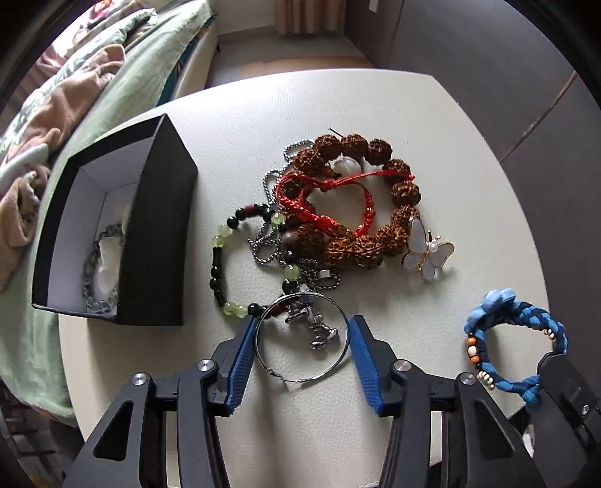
How distant is the black box at <124, 240> from the point at <292, 122>? Use a full sentence.
=> The vector from the point at <292, 122> to the black box at <124, 240> has a length of 14.9 centimeters.
What's the distance to the black box at <124, 240> from the camera position? Use a full sentence.
=> The black box at <124, 240> lies at roughly 8.0 centimeters from the camera.
How far is the point at <183, 239> from me, looking through this camera? Use a full sentence.
=> From where the picture was taken, the point at <183, 239> is about 13.5 centimeters away.
Estimate the real-world distance between the point at <466, 179> and the point at <270, 244>. Use a full sentence.
=> The point at <270, 244> lies at a distance from the point at <466, 179> of about 16.3 centimeters.
Guess how far the point at <466, 179> is from the lens. Use a full sentence.
=> The distance between the lens and the point at <466, 179> is 14.5 centimeters.
Give me the direct distance from the point at <183, 239> to the point at <141, 117>. Use a full sentence.
=> A string stretched from the point at <183, 239> to the point at <141, 117> would measure 18.9 centimeters.
Looking at this photo, would you say the point at <141, 117> is nearer to the camera than the point at <270, 244>? (yes/no)
=> No.
Hey, which is nearer the camera, the point at <242, 351> or the point at <292, 122>? Use a full sentence.
=> Of the point at <242, 351> and the point at <292, 122>, the one in front from the camera's view is the point at <242, 351>.
